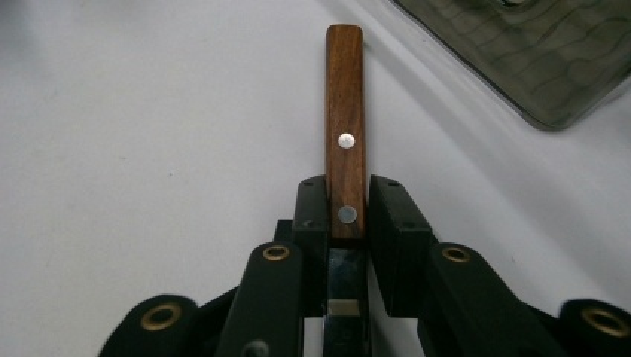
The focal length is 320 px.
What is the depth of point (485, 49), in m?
0.126
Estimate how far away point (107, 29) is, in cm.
16.4
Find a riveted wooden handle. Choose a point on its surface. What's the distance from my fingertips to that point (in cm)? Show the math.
Where the fingertips would meet: at (340, 197), depth: about 11.2 cm
Riveted wooden handle: at (344, 37), depth: about 12.2 cm
Ahead = object depth - fingertip depth = 12.2 - 11.2 = 1.0 cm
Right of the fingertips: about 0.2 cm
Down from the fingertips: about -6.0 cm
Distance = sqrt(ahead^2 + right^2 + down^2) = sqrt(1.0^2 + 0.2^2 + (-6.0)^2) = 6.1 cm
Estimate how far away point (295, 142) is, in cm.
12.7
